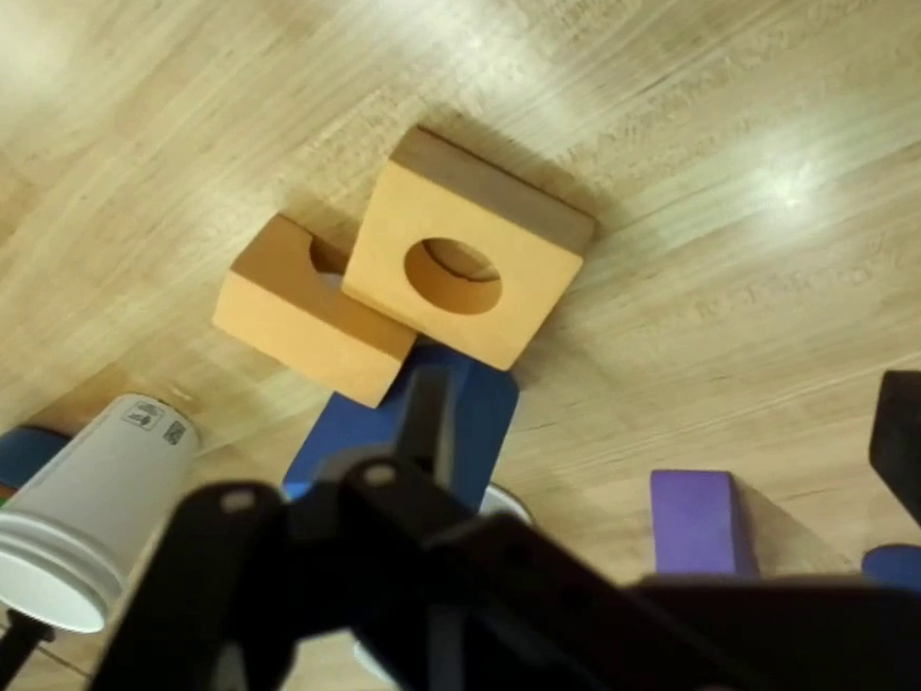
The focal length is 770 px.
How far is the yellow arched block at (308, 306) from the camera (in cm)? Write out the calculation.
Physical size ≈ 7.3 cm
Endpoints: (234, 262), (398, 360)
Size in the image = √((398 − 234)² + (360 − 262)²) = 191 px
Depth = focal length × physical size ÷ size in the image = 770 × 7.3 ÷ 191 = 29.4 cm
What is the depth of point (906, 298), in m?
0.26
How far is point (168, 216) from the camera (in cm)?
33.9
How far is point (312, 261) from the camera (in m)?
0.33
